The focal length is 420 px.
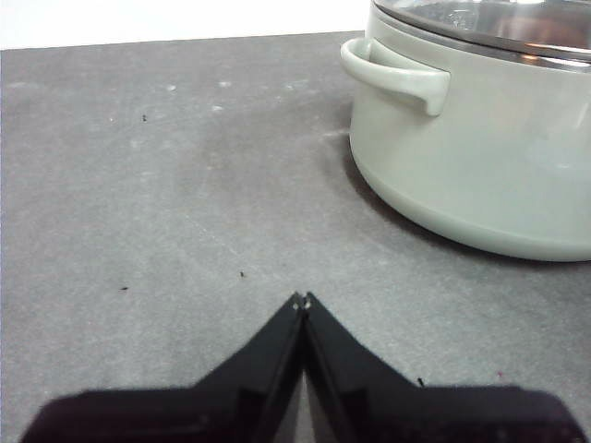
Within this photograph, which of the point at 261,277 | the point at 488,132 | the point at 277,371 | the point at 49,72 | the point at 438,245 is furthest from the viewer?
the point at 49,72

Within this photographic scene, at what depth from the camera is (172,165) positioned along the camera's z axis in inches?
14.65

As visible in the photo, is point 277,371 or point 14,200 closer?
point 277,371

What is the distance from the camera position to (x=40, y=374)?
21.5cm

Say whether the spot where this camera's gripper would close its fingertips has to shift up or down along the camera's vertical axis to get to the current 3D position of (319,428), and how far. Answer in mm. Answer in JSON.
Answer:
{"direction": "down", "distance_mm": 21}

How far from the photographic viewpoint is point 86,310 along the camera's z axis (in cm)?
24.7

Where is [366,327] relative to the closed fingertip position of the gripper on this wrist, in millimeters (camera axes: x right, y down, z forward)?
(37, 34, 110)

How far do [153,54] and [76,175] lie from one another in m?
0.317

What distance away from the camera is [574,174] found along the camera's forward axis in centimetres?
21.8

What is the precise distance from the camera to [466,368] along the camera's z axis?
223mm

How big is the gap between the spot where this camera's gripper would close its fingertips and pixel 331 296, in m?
0.130

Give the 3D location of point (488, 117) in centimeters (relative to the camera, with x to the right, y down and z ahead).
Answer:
(9.6, -5.4, 21.9)

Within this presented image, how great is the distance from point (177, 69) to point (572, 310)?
1.689ft

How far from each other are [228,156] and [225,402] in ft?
1.143

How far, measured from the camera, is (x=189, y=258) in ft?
0.926

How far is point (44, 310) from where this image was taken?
0.808 feet

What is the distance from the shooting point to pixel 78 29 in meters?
0.633

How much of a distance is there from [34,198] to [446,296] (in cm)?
31.3

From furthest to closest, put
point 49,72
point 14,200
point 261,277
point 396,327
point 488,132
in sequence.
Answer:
point 49,72 → point 14,200 → point 261,277 → point 396,327 → point 488,132

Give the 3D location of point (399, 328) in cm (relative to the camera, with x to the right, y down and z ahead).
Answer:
(5.6, 6.1, 24.3)

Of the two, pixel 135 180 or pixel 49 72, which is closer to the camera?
pixel 135 180

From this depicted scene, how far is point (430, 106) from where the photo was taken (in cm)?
23.2

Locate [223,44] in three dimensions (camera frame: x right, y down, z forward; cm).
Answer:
(-12.1, -27.2, 64.4)

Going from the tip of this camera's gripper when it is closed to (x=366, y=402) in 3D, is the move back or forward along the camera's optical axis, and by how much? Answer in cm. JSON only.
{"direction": "back", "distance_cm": 7.8}

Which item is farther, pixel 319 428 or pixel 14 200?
pixel 14 200

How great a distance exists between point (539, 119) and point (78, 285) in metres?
0.277

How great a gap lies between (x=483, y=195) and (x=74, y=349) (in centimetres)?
24.2
